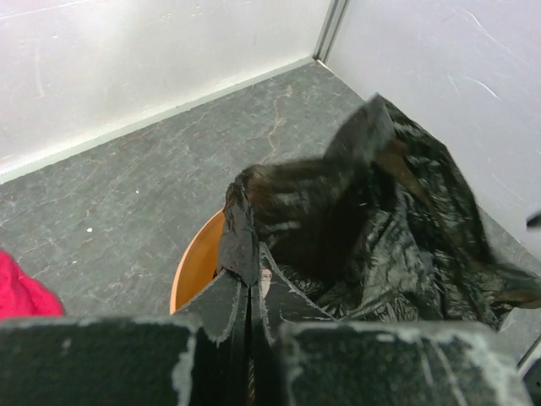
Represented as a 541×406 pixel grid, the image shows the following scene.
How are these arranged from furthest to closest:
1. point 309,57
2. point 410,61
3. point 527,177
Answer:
1. point 309,57
2. point 410,61
3. point 527,177

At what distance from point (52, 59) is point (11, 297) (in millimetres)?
332

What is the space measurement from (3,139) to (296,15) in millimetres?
595

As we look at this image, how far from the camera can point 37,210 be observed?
555 mm

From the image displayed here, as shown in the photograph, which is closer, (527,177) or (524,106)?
(524,106)

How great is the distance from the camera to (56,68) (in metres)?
0.519

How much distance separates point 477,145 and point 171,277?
2.039 ft

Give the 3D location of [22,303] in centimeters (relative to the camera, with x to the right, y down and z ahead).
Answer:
(-32.3, 13.0, 45.8)

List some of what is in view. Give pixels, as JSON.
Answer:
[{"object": "trash bag", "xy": [382, 211]}, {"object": "trash bin", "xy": [194, 262]}]

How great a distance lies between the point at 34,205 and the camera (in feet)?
1.830

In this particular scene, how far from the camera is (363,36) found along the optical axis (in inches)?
31.88

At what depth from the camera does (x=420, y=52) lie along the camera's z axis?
726 millimetres

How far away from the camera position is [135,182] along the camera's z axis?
61.3cm

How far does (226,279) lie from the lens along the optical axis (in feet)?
0.335

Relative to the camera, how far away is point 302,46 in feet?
2.806

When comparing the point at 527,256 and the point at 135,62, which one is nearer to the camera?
the point at 135,62

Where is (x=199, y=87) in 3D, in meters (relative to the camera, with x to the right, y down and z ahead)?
(-0.146, -0.234, 0.736)

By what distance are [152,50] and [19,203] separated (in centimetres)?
32.7
